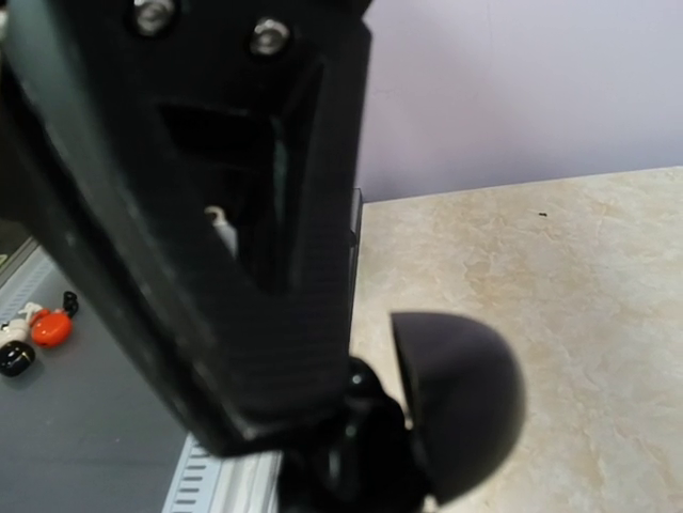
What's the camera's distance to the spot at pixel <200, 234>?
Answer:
Around 6.4 centimeters.
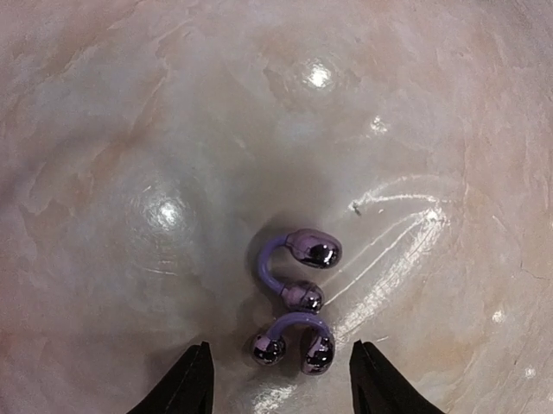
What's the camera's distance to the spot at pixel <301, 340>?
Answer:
Around 10.5 centimeters.
